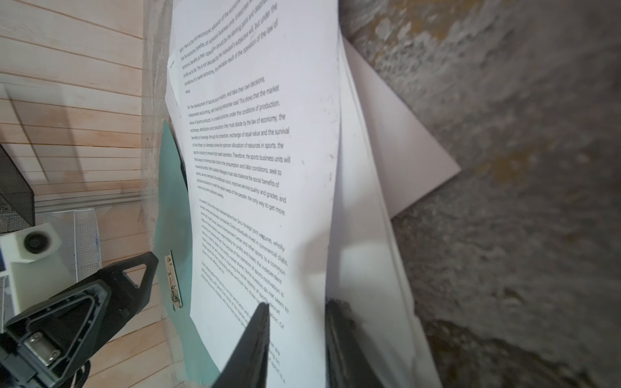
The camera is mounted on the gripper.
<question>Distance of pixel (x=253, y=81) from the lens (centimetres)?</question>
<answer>11.7 cm</answer>
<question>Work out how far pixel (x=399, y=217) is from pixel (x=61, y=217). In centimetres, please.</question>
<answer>94.2 cm</answer>
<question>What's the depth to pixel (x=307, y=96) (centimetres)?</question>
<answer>8.8 cm</answer>
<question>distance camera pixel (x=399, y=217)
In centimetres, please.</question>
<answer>7.0 cm</answer>
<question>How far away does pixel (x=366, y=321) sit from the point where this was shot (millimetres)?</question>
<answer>78 mm</answer>
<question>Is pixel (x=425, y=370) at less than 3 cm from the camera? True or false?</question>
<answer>false</answer>
